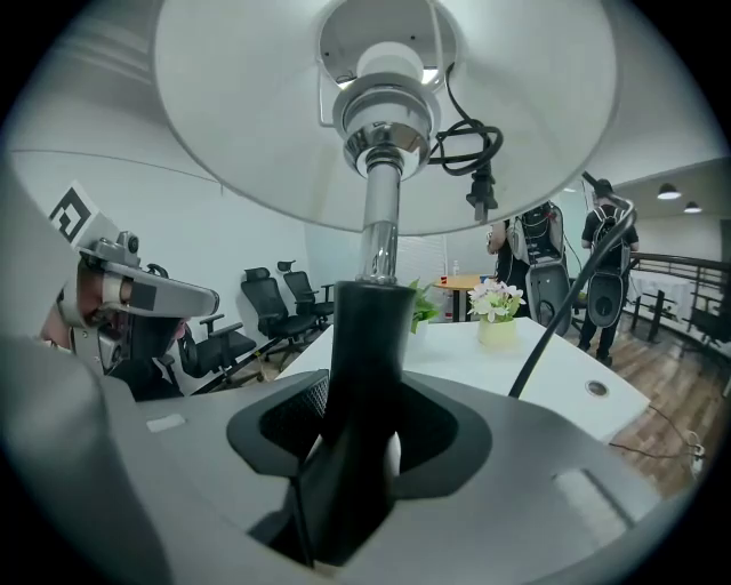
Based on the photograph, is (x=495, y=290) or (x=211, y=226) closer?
(x=495, y=290)

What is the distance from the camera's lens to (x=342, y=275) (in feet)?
8.686

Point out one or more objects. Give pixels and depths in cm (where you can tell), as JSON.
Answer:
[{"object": "black cord", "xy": [548, 333]}, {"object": "black stem", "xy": [371, 344], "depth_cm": 7.0}]

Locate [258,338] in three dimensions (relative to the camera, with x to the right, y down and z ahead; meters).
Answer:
(-1.247, 0.594, 1.811)

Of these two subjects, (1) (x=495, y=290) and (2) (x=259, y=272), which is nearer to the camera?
(1) (x=495, y=290)

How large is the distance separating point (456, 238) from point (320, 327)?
2.243 metres

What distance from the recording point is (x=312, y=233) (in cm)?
264.4

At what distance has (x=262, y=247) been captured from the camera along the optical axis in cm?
198.2

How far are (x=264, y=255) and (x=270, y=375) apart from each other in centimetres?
143.0

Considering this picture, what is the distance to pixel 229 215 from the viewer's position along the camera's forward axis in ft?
5.073

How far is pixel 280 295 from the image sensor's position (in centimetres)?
200.6

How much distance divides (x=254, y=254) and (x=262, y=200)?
216.5 centimetres

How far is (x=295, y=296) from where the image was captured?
223.7cm

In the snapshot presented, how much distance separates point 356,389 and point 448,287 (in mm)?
1620

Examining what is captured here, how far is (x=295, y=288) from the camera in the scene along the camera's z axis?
228.2cm

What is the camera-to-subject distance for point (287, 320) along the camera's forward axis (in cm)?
184.6

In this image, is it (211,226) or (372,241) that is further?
(211,226)

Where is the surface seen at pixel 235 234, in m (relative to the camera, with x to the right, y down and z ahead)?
(-1.446, -0.599, 1.637)
